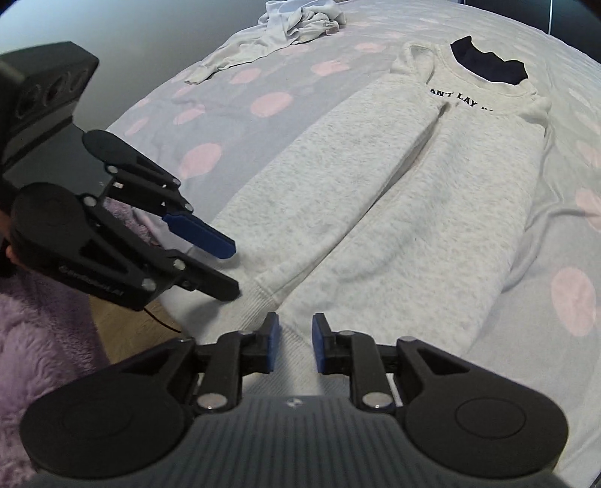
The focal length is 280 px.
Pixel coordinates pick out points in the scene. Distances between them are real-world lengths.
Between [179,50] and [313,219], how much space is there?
5.478ft

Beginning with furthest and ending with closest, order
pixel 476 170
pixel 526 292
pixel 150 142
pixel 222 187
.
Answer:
pixel 150 142, pixel 222 187, pixel 476 170, pixel 526 292

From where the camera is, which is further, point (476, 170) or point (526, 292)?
point (476, 170)

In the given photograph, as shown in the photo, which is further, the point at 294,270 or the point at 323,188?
the point at 323,188

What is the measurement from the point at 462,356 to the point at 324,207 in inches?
6.46

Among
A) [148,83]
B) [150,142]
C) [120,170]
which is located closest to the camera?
[120,170]

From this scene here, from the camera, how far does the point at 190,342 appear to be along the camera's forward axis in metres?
0.086

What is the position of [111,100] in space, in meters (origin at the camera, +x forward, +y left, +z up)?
(1.127, 1.046, 0.861)

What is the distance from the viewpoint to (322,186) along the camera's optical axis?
252 mm

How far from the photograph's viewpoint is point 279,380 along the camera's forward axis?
0.151m

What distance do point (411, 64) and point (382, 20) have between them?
0.581 m

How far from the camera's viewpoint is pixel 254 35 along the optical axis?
682 mm

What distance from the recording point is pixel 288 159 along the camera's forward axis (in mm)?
283

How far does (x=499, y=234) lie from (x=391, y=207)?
100mm

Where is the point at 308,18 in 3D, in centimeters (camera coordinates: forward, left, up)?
(56.0, -2.7, 63.6)

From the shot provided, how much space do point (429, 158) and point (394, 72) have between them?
244mm

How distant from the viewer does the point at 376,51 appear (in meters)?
0.484

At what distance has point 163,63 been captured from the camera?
1202 millimetres

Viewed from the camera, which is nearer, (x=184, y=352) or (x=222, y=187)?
(x=184, y=352)

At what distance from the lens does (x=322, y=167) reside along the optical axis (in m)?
0.266

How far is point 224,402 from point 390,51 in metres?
0.681

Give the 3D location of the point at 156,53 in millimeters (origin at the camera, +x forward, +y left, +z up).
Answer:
(1133, 805, 1136)

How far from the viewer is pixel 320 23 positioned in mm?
557
